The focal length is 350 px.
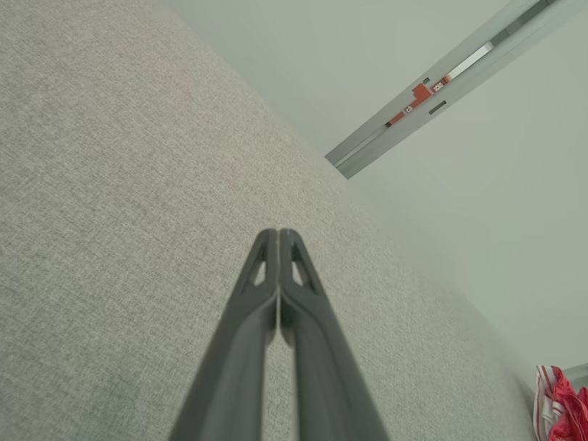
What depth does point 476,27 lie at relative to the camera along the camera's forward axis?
2.004 ft

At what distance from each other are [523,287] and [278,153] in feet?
2.819

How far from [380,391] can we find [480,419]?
0.165 m

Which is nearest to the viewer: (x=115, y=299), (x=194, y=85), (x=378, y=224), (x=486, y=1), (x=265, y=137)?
(x=115, y=299)

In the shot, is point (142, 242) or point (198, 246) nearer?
point (142, 242)

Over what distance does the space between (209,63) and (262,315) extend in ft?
1.154

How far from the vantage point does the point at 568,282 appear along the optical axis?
89.8 centimetres

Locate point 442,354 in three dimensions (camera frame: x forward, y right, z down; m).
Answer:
(0.363, 0.148, 0.136)

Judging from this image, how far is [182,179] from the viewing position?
0.746ft

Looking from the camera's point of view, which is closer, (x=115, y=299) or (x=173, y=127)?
(x=115, y=299)

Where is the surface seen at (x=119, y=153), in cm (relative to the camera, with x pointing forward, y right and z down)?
(20.2, -10.5, -4.1)

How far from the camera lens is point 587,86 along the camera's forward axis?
63.8 cm

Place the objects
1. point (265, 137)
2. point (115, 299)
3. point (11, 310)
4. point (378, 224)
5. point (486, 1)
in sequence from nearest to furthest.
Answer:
point (11, 310), point (115, 299), point (265, 137), point (378, 224), point (486, 1)

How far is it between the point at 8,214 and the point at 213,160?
143 millimetres

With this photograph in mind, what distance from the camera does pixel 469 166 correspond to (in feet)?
2.464

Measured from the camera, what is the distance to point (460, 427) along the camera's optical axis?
0.316 meters

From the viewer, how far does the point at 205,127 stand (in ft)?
0.909

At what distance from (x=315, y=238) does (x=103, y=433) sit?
0.209m

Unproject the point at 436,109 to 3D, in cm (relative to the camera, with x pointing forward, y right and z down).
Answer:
(69.4, 27.1, -21.3)

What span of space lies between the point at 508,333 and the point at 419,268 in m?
0.763

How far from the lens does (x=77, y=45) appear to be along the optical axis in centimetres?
22.7

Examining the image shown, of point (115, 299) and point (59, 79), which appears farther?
point (59, 79)

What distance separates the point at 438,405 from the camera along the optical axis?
12.11 inches
